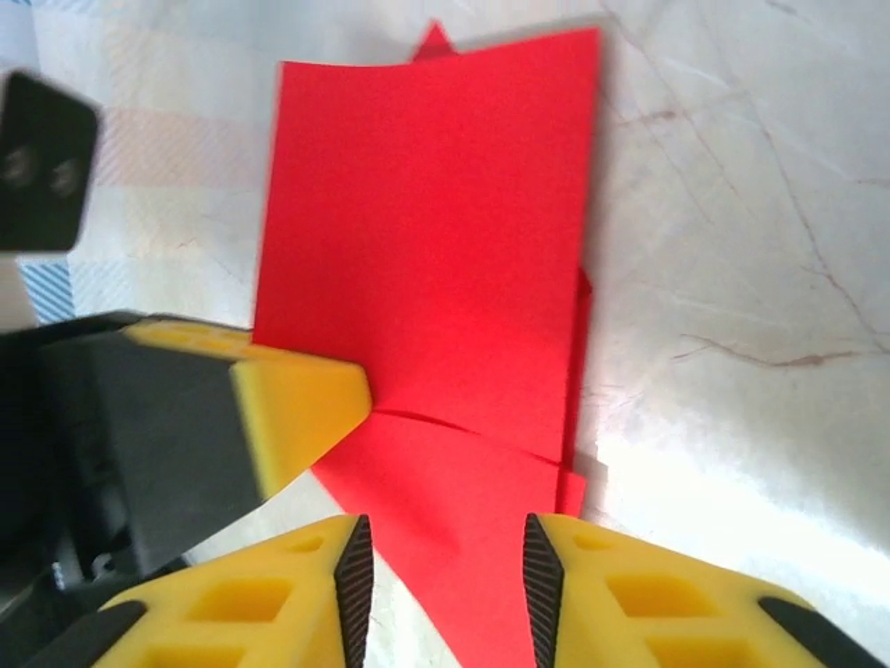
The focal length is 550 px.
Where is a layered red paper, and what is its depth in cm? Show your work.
Location: (431, 251)
Edges: (412, 591), (433, 31)
Size in pixels = sqrt((433 - 412)^2 + (591 - 31)^2) = 560 px
Real size: about 16.3 cm
Distance from the camera = focal length * real size / size in pixels = 550 * 16.3 / 560 = 16.0 cm
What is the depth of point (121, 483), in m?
0.13
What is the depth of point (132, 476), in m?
0.13
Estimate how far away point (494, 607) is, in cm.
15.1
